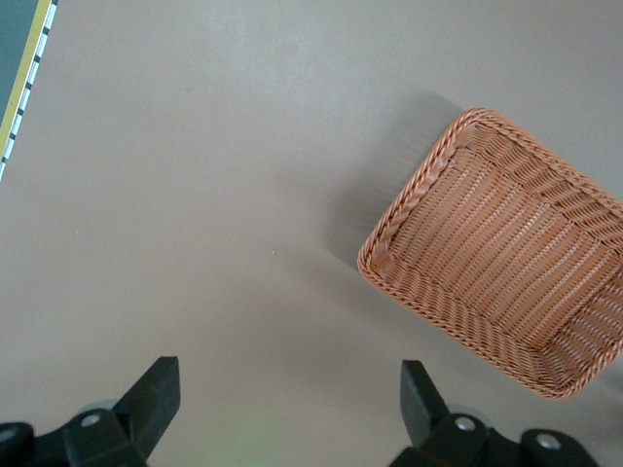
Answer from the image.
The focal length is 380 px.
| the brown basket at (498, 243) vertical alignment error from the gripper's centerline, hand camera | Up: 24 millimeters. |
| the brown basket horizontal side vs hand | Right. |
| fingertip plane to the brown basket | 347 millimeters. |
